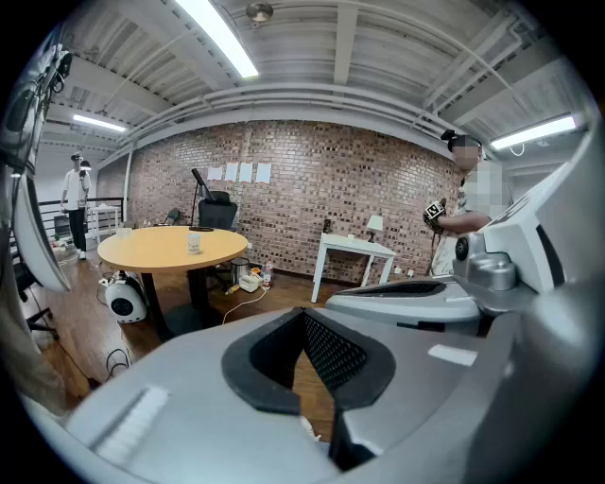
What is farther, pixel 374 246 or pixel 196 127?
pixel 196 127

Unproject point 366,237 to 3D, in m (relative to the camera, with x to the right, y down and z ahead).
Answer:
(0.961, -0.031, 1.994)

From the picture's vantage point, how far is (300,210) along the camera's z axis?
6.689 ft

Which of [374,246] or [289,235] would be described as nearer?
[374,246]

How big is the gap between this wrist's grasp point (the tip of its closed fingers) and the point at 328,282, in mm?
2170

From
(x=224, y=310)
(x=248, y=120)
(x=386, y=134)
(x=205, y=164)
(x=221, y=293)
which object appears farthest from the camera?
(x=205, y=164)

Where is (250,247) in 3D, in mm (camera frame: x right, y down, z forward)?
(-811, 119, 2228)

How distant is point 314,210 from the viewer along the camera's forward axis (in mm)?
2015

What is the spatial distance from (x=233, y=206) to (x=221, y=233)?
31.98 inches

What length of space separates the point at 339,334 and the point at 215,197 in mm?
2066

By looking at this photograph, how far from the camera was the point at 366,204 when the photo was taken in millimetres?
1914

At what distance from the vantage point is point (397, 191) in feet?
5.961

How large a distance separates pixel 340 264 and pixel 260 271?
1.207 metres

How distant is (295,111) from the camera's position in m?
1.769

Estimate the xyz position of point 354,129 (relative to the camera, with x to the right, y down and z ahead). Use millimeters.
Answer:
(801, -1640, 1739)

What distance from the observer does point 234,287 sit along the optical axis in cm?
158.6

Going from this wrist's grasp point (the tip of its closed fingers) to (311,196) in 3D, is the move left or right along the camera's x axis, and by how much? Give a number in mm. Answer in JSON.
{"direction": "right", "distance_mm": 140}

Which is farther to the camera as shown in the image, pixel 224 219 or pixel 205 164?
pixel 205 164

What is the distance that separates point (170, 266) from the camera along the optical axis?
443 millimetres

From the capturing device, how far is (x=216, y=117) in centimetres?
191.6

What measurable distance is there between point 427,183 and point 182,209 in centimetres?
436.8

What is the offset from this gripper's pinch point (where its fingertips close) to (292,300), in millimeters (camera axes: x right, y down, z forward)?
(-111, 672, 1522)

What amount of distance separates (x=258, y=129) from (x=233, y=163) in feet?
2.225

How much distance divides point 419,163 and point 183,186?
4175mm

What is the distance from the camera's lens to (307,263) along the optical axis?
7.075ft

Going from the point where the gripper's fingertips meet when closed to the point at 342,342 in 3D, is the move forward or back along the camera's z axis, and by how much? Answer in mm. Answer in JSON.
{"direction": "back", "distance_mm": 43}

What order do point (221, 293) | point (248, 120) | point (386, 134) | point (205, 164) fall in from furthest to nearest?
point (205, 164) → point (248, 120) → point (386, 134) → point (221, 293)
